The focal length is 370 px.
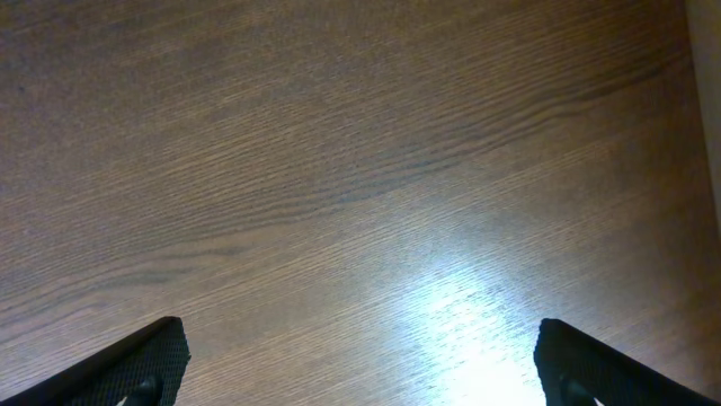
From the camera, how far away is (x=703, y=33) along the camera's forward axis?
27.1cm

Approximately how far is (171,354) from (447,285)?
224mm

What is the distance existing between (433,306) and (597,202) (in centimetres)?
15.5

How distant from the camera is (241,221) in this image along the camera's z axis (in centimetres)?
24.7

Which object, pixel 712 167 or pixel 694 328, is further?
pixel 694 328

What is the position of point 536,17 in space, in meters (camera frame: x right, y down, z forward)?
(0.127, -0.130, 0.256)

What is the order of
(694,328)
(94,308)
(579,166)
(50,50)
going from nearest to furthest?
1. (50,50)
2. (94,308)
3. (579,166)
4. (694,328)

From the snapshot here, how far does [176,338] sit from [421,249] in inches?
7.99

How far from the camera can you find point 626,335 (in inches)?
12.41

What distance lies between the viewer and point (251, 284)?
10.05 inches

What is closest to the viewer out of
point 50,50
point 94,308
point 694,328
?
point 50,50

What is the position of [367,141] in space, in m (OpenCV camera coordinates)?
(0.007, -0.041, 0.252)

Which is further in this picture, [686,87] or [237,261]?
[686,87]

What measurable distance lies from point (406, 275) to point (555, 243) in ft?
0.407

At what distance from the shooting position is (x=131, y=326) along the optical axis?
0.811 ft

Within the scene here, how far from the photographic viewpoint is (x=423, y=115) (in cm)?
25.4

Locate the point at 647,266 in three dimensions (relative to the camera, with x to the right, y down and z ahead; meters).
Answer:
(0.246, 0.055, 0.307)

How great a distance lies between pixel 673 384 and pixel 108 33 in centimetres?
28.8

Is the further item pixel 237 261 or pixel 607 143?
pixel 607 143

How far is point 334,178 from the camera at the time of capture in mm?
252

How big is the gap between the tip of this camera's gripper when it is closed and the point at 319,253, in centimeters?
16.7

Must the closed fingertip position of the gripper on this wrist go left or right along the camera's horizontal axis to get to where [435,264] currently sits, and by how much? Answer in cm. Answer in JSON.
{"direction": "right", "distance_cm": 5.9}

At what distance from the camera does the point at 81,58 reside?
217 millimetres

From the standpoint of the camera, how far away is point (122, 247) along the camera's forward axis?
0.238m

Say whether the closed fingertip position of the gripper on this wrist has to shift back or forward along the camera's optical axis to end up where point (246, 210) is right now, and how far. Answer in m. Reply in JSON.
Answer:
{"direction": "forward", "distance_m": 0.152}

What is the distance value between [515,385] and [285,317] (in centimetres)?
20.2

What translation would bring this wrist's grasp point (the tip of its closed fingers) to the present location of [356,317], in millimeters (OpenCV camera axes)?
(0, 51, 177)
